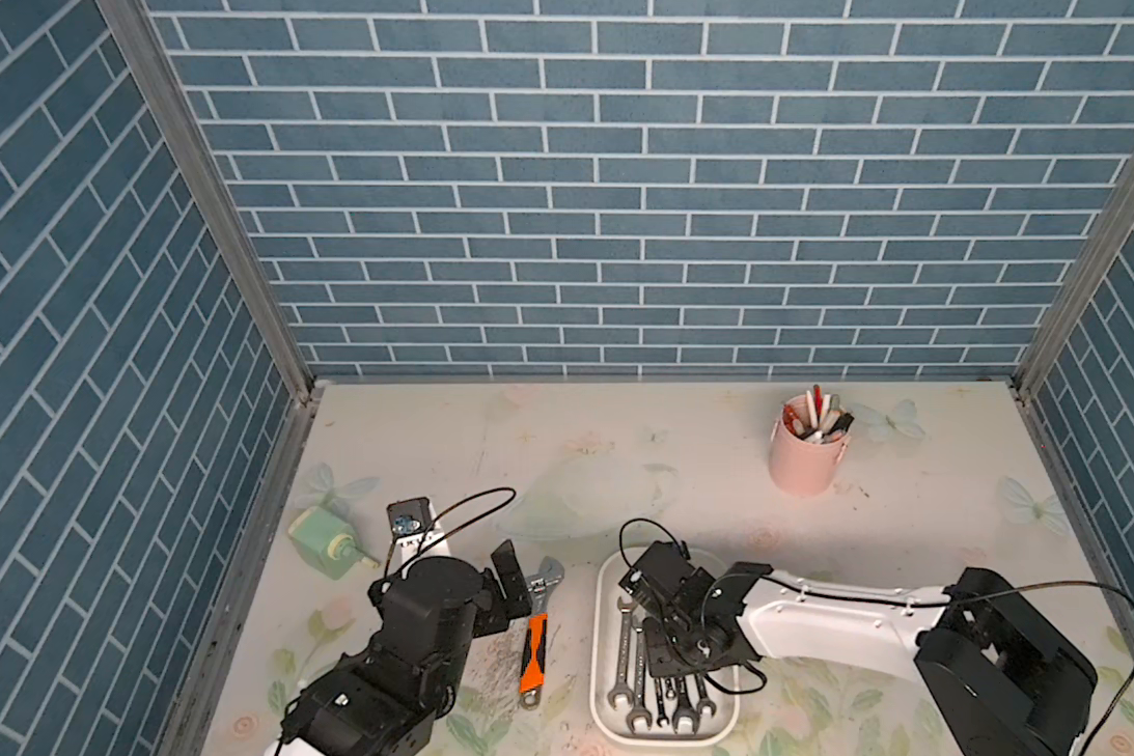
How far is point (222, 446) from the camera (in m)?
1.041
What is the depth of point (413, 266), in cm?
109.9
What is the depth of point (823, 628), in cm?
58.7
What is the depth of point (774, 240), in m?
1.070
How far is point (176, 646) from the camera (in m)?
0.940
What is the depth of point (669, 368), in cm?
125.8
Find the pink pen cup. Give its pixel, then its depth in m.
(802, 463), 1.036 m
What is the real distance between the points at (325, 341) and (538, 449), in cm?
39.6
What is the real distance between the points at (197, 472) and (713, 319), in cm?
74.5
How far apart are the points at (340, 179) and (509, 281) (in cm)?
25.8
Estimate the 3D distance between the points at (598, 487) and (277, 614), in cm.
44.9
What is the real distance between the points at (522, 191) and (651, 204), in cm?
17.2
